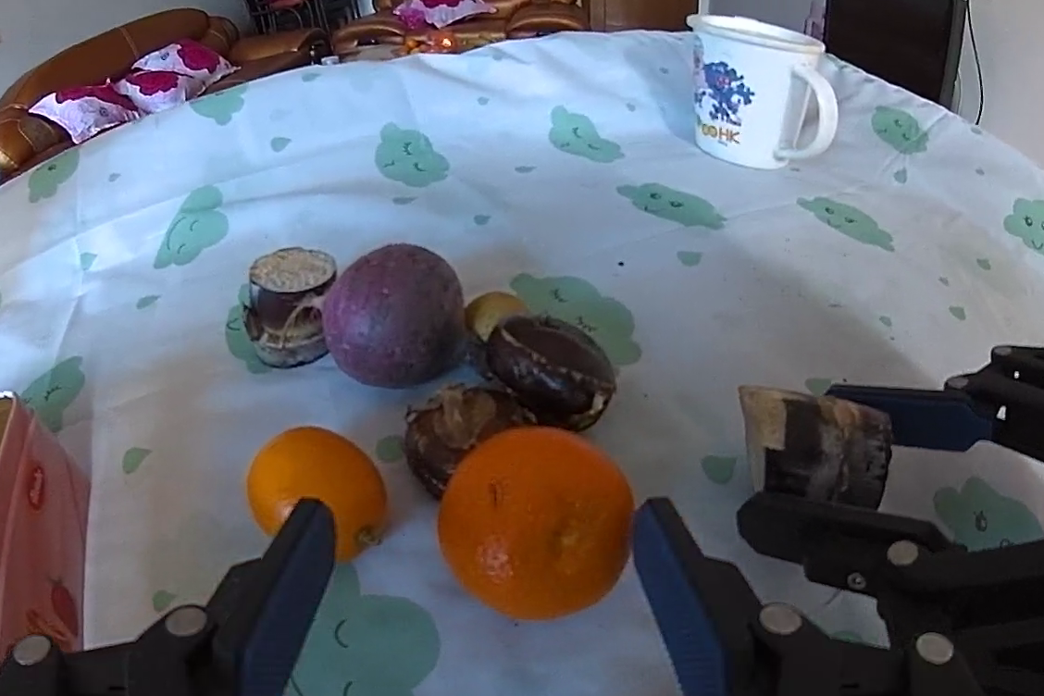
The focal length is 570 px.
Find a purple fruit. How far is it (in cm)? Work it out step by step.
Pixel: (392, 313)
Edges: (387, 245), (398, 387)
Apparent size = sqrt((398 - 387)^2 + (387 - 245)^2) = 142 px
Physical size: about 4.7 cm
Depth = focal length * physical size / apparent size = 570 * 4.7 / 142 = 18.9 cm
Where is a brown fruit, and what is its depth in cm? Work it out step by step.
Pixel: (562, 376)
Edges: (504, 319), (601, 414)
Apparent size = sqrt((601 - 504)^2 + (414 - 319)^2) = 136 px
Physical size: about 4.1 cm
Depth = focal length * physical size / apparent size = 570 * 4.1 / 136 = 17.2 cm
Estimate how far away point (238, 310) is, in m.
0.24
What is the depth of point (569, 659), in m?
0.13
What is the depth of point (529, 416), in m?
0.16
